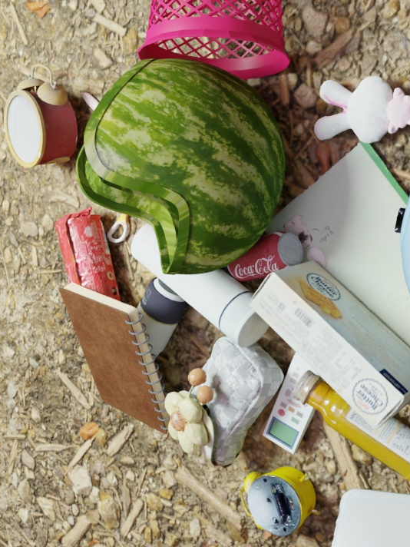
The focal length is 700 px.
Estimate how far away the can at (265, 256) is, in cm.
91.0
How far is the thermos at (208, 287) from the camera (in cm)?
96.4
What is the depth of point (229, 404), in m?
0.895
